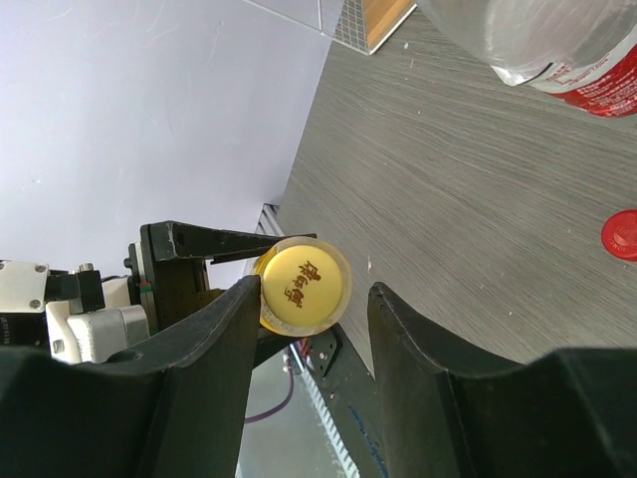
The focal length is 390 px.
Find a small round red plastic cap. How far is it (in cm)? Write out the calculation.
Position in the image: (620, 228)
Opposite edges: (619, 212), (619, 258)
Apparent size = 258 − 212 = 46 px
Physical size ≈ 2.9 cm
Depth = focal length × physical size ÷ apparent size = 390 × 2.9 ÷ 46 = 24.6 cm
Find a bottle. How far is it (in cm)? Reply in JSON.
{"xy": [569, 49], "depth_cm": 16.8}
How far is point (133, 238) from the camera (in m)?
0.77
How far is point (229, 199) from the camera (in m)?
0.80
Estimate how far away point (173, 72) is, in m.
0.65
